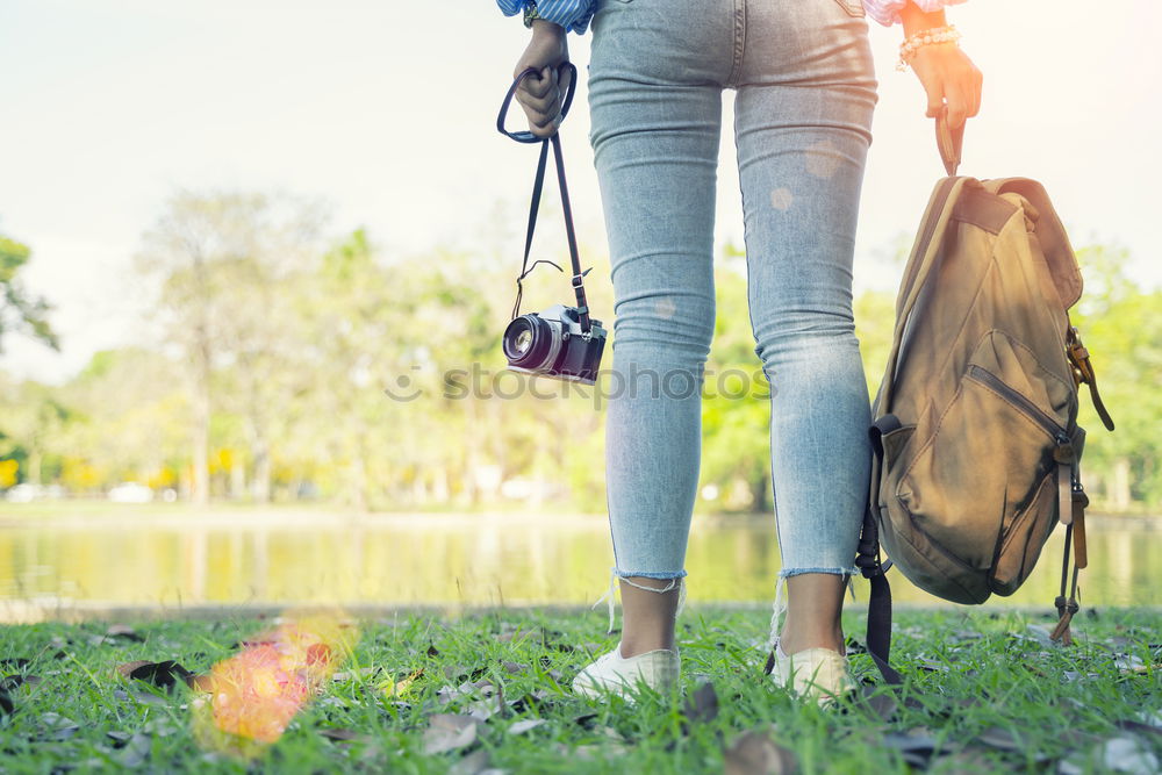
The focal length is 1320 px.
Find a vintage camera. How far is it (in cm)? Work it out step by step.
Location: (556, 344)
Edge pixels: (504, 337), (603, 349)
Apparent size = sqrt((603 - 504)^2 + (349 - 337)^2) = 100 px
Actual size ≈ 13.8 cm
Depth = focal length * actual size / apparent size = 1320 * 13.8 / 100 = 182.2 cm
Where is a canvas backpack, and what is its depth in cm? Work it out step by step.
Location: (977, 404)
Edge pixels: (898, 679), (1005, 181)
Apparent size = sqrt((1005 - 898)^2 + (679 - 181)^2) = 509 px
Actual size ≈ 63.8 cm
Depth = focal length * actual size / apparent size = 1320 * 63.8 / 509 = 165.5 cm
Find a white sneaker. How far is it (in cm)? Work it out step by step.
Location: (629, 673)
Edge pixels: (573, 682), (681, 664)
Apparent size = sqrt((681 - 573)^2 + (682 - 664)^2) = 109 px
Actual size ≈ 13.7 cm
Depth = focal length * actual size / apparent size = 1320 * 13.7 / 109 = 165.9 cm
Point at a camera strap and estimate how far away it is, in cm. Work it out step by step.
Location: (540, 187)
Edge pixels: (533, 69), (582, 331)
Apparent size = sqrt((582 - 533)^2 + (331 - 69)^2) = 267 px
Actual size ≈ 37.5 cm
Depth = focal length * actual size / apparent size = 1320 * 37.5 / 267 = 185.4 cm
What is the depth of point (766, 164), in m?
1.758
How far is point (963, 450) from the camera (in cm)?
162.4
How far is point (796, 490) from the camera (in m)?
1.682
